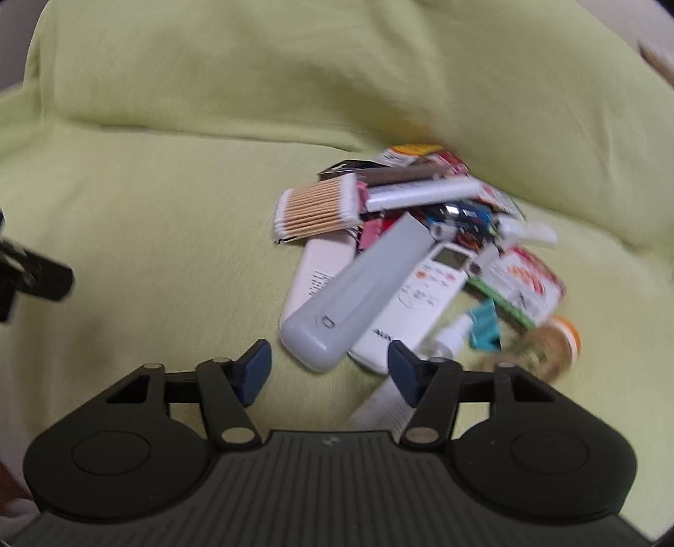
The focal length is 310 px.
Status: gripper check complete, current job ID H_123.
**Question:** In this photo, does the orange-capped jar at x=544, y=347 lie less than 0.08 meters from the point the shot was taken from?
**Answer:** No.

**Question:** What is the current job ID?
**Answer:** H_123

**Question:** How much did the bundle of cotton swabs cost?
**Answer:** Can't tell from the photo

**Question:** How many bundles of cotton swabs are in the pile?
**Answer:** One

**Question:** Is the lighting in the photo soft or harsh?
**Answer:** Soft

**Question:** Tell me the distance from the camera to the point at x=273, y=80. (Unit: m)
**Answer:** 0.443 meters.

